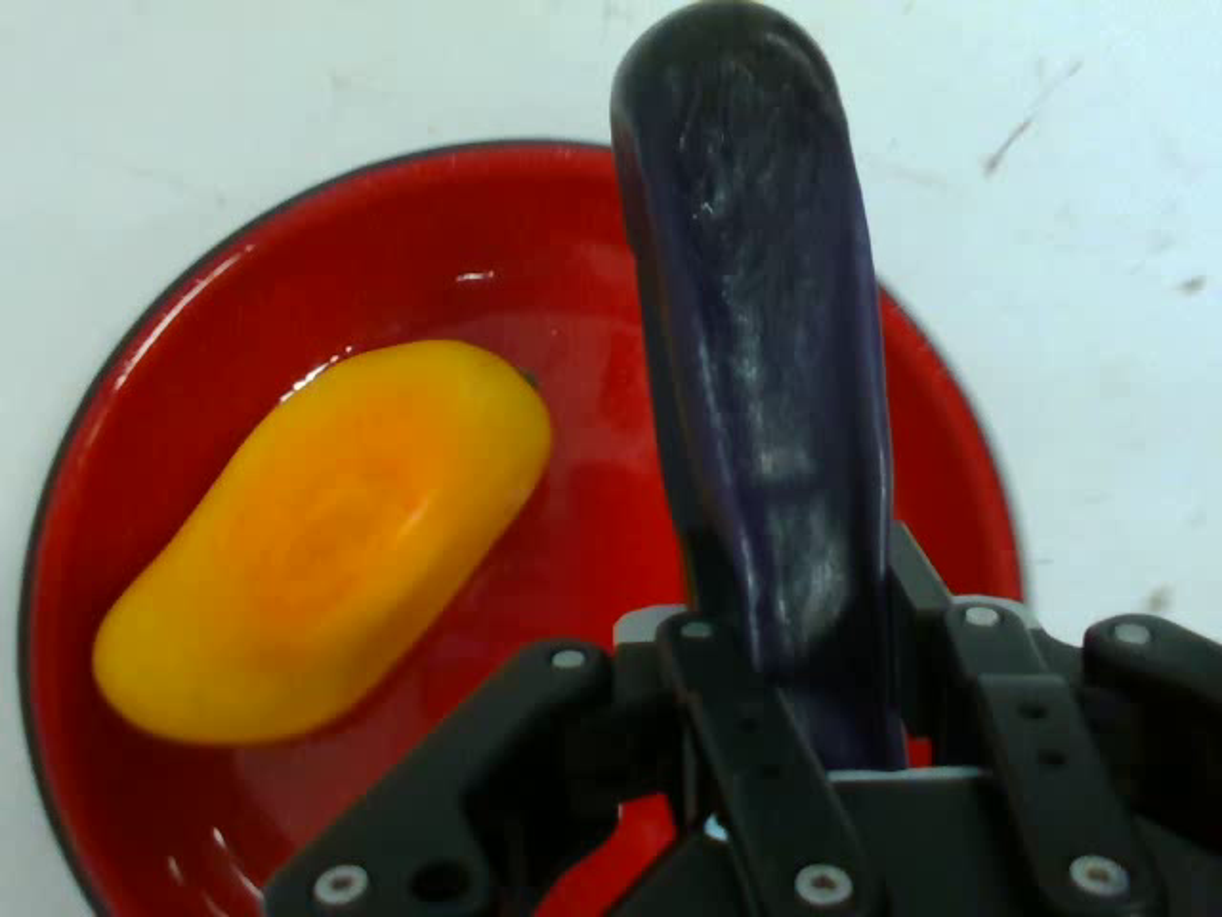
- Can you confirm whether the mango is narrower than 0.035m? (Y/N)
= N.
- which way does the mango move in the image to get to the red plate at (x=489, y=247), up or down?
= up
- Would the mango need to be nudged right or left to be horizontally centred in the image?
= right
